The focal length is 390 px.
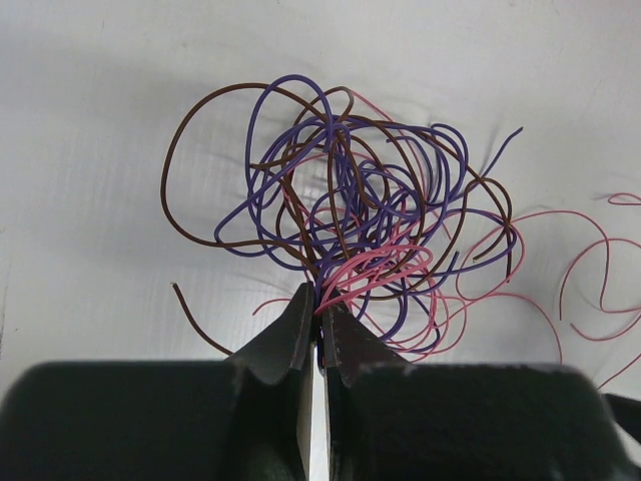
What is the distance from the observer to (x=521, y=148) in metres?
0.233

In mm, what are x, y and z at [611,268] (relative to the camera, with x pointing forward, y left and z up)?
(264, -211, -11)

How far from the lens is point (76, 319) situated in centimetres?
19.9

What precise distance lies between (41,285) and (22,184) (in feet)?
0.158

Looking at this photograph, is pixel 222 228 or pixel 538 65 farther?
pixel 538 65

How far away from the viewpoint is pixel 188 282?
8.14 inches

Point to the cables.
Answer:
(351, 210)

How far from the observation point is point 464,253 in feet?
0.778

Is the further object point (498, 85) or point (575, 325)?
point (575, 325)

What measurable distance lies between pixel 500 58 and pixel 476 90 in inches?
0.93

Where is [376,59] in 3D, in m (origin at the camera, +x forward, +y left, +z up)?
(0.205, -0.036, 0.101)

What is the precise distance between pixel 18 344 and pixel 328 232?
16.2 cm

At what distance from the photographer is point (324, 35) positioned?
0.198m

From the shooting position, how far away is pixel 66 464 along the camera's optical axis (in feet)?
0.098

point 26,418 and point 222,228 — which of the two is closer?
point 26,418

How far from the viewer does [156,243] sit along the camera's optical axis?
20.0 centimetres

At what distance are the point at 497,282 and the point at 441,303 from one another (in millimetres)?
41

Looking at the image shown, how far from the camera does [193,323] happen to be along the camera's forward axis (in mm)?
210
